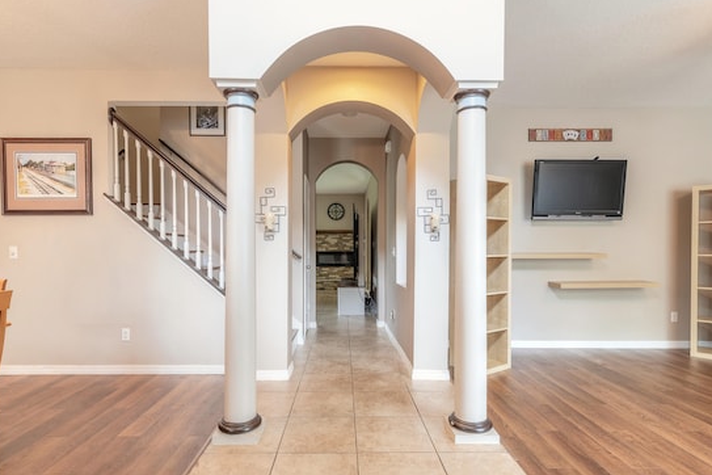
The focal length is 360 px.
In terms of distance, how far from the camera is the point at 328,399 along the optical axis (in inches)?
108

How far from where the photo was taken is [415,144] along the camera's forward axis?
10.8 feet

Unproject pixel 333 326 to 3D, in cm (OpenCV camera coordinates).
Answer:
(-34, 133, 536)

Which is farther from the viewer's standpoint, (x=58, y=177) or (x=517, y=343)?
(x=517, y=343)

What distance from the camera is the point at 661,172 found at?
437cm

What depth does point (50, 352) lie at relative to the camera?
10.7 ft

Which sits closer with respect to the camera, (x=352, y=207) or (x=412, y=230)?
(x=412, y=230)

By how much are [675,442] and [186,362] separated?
12.1ft

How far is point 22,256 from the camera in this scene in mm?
3272

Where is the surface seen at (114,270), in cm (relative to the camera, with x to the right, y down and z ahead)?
(-226, 32, 332)

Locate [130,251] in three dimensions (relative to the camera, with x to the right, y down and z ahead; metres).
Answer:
(-2.12, 0.13, 3.34)

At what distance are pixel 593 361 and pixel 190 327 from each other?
160 inches

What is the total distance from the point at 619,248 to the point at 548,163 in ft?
4.47

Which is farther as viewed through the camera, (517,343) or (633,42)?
(517,343)

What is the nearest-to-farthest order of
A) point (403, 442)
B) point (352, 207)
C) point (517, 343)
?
point (403, 442), point (517, 343), point (352, 207)

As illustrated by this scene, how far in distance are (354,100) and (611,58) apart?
7.34 feet

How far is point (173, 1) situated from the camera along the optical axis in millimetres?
2419

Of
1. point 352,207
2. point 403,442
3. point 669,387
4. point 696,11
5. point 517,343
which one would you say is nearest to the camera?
point 403,442

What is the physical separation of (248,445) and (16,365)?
2.77 meters

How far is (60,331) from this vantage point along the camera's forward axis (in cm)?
326

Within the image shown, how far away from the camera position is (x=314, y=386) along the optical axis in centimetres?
300

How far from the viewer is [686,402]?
2.78 metres

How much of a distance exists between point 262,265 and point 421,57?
2038 millimetres
